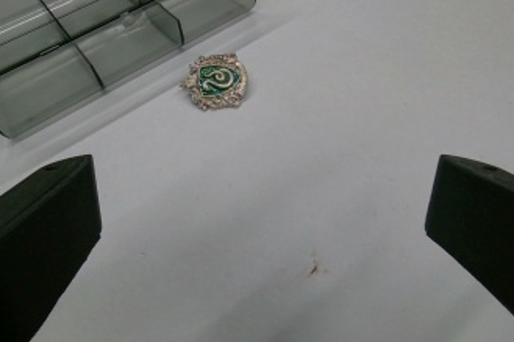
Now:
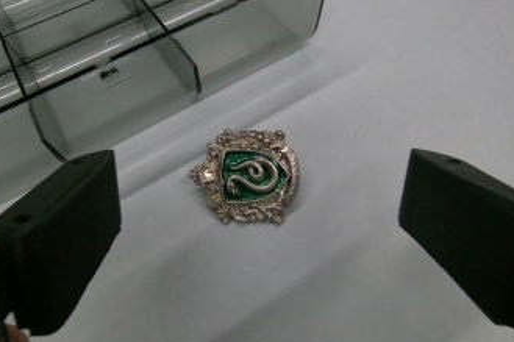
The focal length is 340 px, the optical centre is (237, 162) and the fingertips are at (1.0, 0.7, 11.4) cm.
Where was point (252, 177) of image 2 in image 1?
[218, 80]
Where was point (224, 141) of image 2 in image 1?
[199, 61]
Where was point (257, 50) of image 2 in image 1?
[219, 16]
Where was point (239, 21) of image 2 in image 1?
[206, 2]
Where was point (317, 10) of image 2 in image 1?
out of view
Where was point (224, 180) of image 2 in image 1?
[201, 83]
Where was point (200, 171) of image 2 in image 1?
[186, 81]
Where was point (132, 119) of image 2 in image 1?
[142, 59]
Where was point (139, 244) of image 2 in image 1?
[152, 129]
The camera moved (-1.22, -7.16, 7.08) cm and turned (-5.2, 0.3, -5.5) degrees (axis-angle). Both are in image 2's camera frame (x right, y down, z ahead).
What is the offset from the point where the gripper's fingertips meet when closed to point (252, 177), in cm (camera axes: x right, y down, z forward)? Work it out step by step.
Match in image 1: (218, 80)
Lens distortion: small
With the camera's turn undone = (218, 80) rotated by (5.2, -0.3, 5.5) degrees = (225, 45)
Disparity in y = 45 − 177 = -132 px
Pixels from centre = 45 − 162 = -117 px
Depth = (focal length × move down − pixels from centre × move ahead) / disparity = (340 × (-7.16) − (-117) × 7.08) / (-132) = (-2434.4 − (-828.36)) / (-132) = -1606.04 / (-132) = 12.2 cm
Right of the camera = (x − centre x) × depth / focal length = (252 − 237) × 12.2 / 340 = 0.5 cm
Down from the camera = (y − centre y) × depth / focal length = (177 − 162) × 12.2 / 340 = 0.5 cm
Offset = (right, down, depth) − fingertips = (0.5, 0.5, 12.2) − (1.0, 0.7, 11.4) = (-0.5, -0.2, 0.8) cm
Is that point where the fingertips would close? maybe
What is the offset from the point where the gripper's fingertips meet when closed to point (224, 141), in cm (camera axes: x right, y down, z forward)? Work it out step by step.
Match in image 1: (199, 61)
Lens distortion: small
With the camera's turn undone = (199, 61) rotated by (5.2, -0.3, 5.5) degrees = (208, 23)
Disparity in y = 23 − 141 = -118 px
Pixels from centre = 23 − 162 = -139 px
Depth = (focal length × move down − pixels from centre × move ahead) / disparity = (340 × (-7.16) − (-139) × 7.08) / (-118) = (-2434.4 − (-984.12)) / (-118) = -1450.28 / (-118) = 12.3 cm
Right of the camera = (x − centre x) × depth / focal length = (224 − 237) × 12.3 / 340 = -0.5 cm
Down from the camera = (y − centre y) × depth / focal length = (141 − 162) × 12.3 / 340 = -0.8 cm
Offset = (right, down, depth) − fingertips = (-0.5, -0.8, 12.3) − (1.0, 0.7, 11.4) = (-1.5, -1.5, 0.9) cm
Is that point where the fingertips would close? maybe
